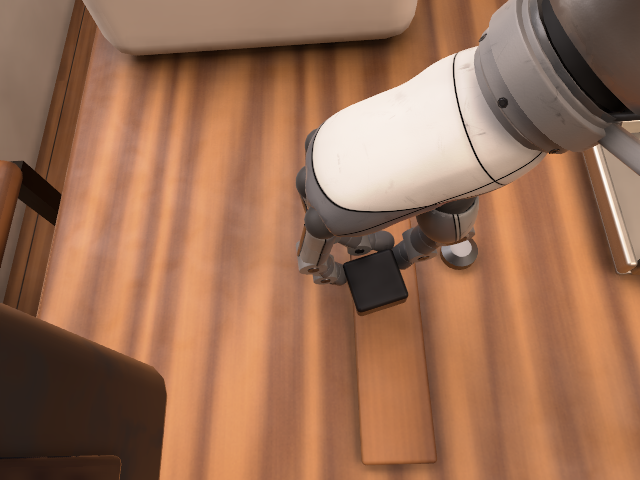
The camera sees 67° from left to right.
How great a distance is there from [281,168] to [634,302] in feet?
0.970

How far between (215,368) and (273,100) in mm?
248

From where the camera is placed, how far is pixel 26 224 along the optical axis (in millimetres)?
1297

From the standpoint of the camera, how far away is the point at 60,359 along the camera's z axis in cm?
14.4

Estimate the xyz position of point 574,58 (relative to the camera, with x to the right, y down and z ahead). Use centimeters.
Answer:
(8.5, -6.0, 16.2)

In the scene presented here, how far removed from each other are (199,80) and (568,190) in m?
0.348

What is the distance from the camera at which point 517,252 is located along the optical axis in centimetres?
38.3

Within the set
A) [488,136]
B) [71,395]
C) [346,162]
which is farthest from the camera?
[346,162]

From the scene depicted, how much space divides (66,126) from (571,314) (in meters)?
1.457

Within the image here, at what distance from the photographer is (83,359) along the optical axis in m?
0.158

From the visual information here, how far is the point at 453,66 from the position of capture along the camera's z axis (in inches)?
8.23

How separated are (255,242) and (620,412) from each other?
11.45 inches

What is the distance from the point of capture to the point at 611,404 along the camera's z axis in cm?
33.5

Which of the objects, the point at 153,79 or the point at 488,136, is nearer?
the point at 488,136

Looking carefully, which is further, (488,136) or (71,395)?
(488,136)

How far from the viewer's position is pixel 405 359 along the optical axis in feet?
1.135

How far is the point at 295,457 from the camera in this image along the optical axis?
0.334 m

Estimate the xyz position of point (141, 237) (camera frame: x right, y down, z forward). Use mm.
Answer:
(-150, -2, 409)

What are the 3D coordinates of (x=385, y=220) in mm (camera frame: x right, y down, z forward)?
(30, -9, 223)

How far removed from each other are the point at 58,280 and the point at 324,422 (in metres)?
0.243

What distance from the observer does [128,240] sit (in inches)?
16.07

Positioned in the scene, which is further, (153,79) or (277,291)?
(153,79)

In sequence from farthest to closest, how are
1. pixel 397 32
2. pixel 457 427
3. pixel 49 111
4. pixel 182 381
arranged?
1. pixel 49 111
2. pixel 397 32
3. pixel 182 381
4. pixel 457 427
